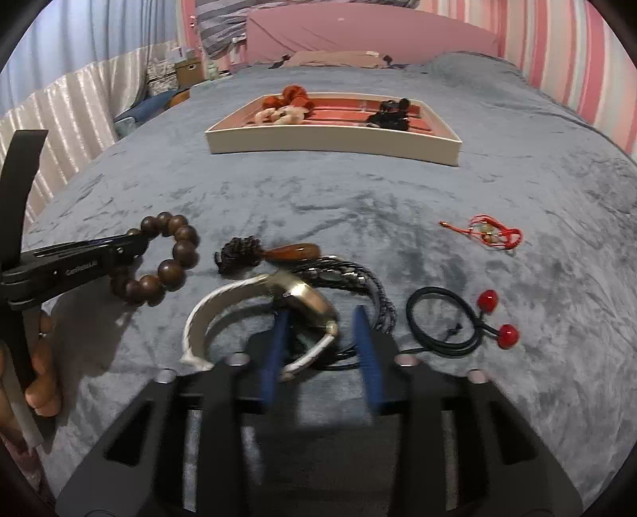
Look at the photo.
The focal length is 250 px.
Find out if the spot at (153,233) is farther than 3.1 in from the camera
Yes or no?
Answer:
Yes.
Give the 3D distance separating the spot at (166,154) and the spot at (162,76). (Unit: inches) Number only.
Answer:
74.1
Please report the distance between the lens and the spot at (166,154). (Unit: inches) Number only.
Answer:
12.8
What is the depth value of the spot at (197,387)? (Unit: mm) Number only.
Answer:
62
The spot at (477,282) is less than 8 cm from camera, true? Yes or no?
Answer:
No.
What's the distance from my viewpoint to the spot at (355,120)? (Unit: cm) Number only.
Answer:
37.0
